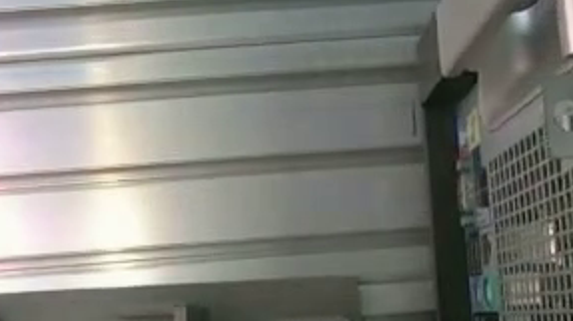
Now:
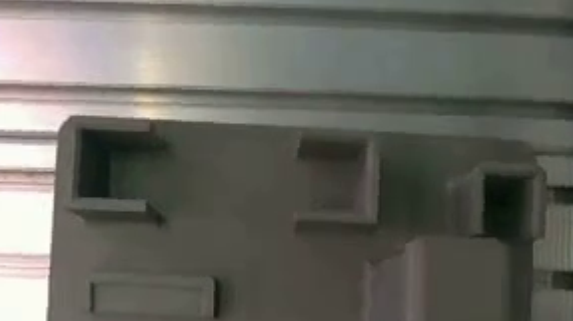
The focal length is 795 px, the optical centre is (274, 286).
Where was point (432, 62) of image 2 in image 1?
[250, 207]
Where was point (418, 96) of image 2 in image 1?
[240, 242]
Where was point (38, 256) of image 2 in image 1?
out of view
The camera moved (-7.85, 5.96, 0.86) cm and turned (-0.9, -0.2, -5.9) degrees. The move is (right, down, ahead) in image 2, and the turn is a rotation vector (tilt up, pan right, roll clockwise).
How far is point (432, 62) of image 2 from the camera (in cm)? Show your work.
Match in image 1: (250, 207)
Lens distortion: small
With the camera's turn undone = (250, 207) rotated by (0.9, 0.2, 5.9) degrees = (262, 192)
Shift in x = 262 - 432 = -170 px
Pixels from centre = 262 - 274 = -12 px
Depth = (focal length * move right - pixels from centre * move ahead) / shift = (795 * (-7.85) - (-12) * 0.86) / (-170) = (-6240.75 - (-10.32)) / (-170) = -6230.43 / (-170) = 36.6 cm
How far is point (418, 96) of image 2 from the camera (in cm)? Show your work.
Match in image 1: (240, 242)
Lens distortion: small
With the camera's turn undone = (240, 242) rotated by (0.9, 0.2, 5.9) degrees = (248, 226)
Shift in x = 248 - 418 = -170 px
Pixels from centre = 248 - 274 = -26 px
Depth = (focal length * move right - pixels from centre * move ahead) / shift = (795 * (-7.85) - (-26) * 0.86) / (-170) = (-6240.75 - (-22.36)) / (-170) = -6218.39 / (-170) = 36.6 cm
